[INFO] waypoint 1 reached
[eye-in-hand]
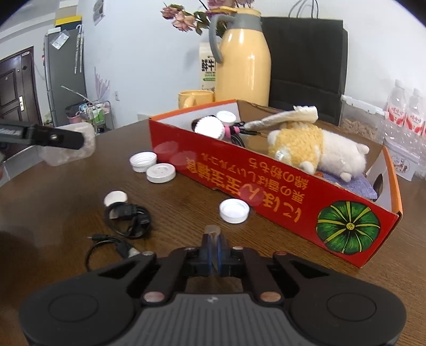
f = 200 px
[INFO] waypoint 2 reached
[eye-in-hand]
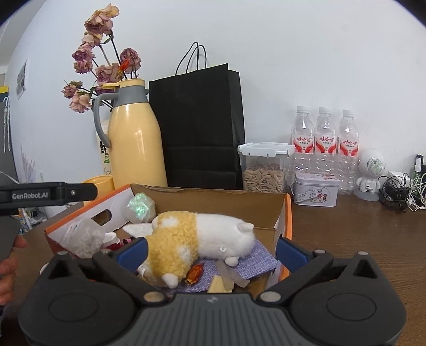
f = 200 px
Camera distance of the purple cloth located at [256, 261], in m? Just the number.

0.215

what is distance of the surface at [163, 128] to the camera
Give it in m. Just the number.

0.523

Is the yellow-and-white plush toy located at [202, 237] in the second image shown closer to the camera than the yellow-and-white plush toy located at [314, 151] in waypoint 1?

No

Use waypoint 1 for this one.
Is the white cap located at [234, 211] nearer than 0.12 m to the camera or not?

No

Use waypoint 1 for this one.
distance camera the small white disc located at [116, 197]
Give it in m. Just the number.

0.212

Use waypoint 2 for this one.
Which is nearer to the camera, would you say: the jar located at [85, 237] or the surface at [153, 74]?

jar located at [85, 237]

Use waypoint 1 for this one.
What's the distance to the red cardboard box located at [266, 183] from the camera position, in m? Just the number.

0.181

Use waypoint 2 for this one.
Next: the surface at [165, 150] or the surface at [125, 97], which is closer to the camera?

surface at [125, 97]

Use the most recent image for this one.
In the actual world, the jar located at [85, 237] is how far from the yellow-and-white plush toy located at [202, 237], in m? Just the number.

0.158

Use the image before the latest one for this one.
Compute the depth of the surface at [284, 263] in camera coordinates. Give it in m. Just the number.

0.078

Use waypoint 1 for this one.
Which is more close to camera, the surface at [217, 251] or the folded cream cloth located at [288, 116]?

surface at [217, 251]

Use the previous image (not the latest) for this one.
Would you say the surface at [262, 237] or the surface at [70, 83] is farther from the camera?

surface at [70, 83]

